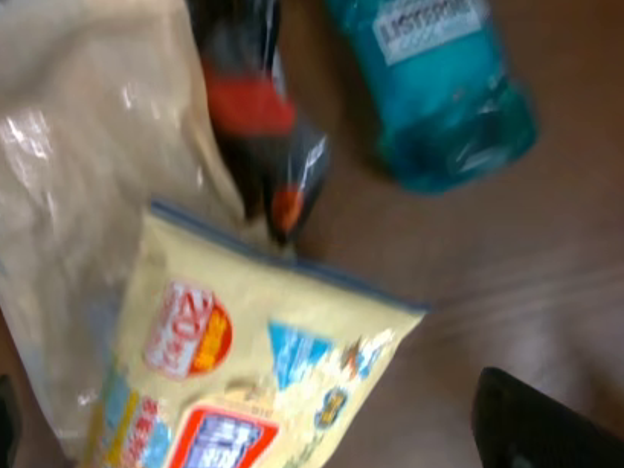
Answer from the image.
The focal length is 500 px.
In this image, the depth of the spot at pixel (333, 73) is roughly 27cm.
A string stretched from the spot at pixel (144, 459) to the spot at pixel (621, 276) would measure 29cm.
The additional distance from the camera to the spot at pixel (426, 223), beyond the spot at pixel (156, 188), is 6cm.
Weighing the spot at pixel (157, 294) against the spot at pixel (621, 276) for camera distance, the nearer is the spot at pixel (157, 294).
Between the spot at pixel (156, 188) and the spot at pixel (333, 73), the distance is 11cm.
